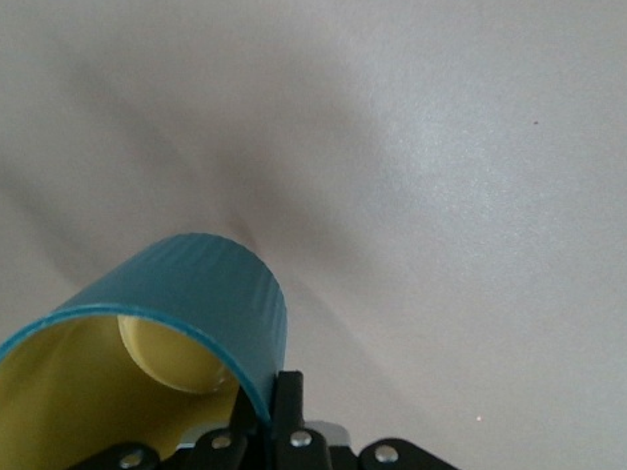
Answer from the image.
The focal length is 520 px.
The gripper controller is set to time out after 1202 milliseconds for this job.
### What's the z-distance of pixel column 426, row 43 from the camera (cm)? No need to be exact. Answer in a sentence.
It's roughly 22 centimeters from the lens.

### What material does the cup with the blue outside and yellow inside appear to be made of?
The cup appears to be made of plastic.

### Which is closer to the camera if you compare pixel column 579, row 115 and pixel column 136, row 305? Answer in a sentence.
The closer one is pixel column 136, row 305.

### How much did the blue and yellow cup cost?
The photo can't show what the cup cost, so I can't tell.

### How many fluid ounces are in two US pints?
There are 32 US fluid ounces in two US pints.

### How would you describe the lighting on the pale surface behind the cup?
Dim and uneven, with soft shadows

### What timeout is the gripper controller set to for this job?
The gripper controller's timeout is set to 1202 milliseconds.

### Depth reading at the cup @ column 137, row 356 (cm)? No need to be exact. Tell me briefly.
Maybe 21 centimeters.

